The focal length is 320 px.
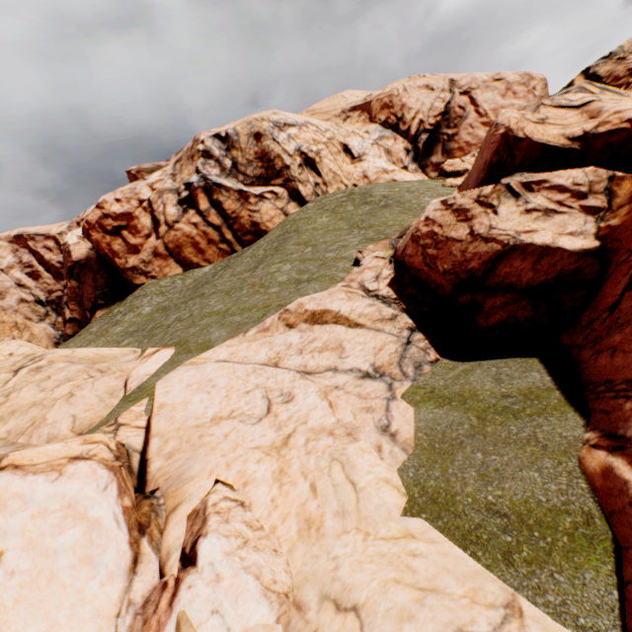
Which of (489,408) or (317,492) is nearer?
(317,492)

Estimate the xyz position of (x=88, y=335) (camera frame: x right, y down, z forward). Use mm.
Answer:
(-21834, 1847, 30312)

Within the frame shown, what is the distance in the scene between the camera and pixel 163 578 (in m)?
5.01

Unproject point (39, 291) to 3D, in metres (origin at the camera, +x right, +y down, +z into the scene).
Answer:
(-46.73, -4.10, 53.50)

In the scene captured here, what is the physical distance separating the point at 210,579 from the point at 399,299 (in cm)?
939

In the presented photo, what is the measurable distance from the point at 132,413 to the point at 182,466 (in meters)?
4.79

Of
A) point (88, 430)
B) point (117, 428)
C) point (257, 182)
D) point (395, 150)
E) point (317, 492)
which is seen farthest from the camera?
point (395, 150)

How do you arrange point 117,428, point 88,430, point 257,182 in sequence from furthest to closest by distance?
point 257,182 → point 88,430 → point 117,428

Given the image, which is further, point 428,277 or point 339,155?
point 339,155

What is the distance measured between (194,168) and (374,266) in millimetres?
30943

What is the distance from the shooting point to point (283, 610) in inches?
178

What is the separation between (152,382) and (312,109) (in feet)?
196

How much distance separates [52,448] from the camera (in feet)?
23.2

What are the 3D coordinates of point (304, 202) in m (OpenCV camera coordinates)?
(-1.31, -13.03, 36.41)

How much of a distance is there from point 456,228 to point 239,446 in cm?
908

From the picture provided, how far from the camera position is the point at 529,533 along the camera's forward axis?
477 centimetres

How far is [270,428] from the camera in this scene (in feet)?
26.4

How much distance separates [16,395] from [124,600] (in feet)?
40.9

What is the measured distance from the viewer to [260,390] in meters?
9.17

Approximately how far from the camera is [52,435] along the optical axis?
11.1m

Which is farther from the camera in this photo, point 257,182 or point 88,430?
point 257,182

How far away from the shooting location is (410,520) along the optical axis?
5766 mm

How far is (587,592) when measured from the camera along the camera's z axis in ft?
12.9
